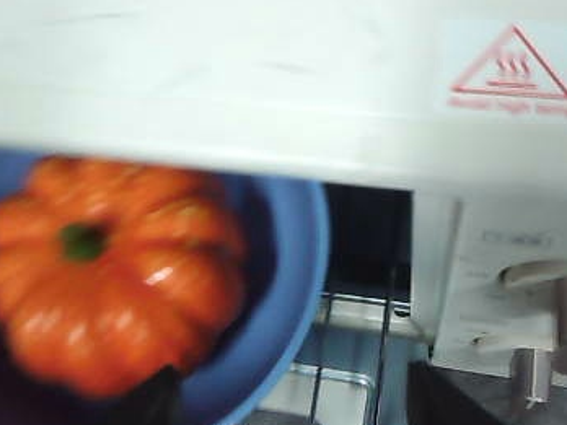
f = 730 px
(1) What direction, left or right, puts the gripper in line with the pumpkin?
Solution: Left.
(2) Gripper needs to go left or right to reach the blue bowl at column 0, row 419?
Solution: Left.
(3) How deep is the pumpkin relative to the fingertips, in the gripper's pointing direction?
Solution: 8.1 cm.
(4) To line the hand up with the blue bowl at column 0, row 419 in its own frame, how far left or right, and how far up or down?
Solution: Left 8.4 cm, down 6.0 cm.
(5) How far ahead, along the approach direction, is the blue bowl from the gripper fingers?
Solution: 7.2 cm.
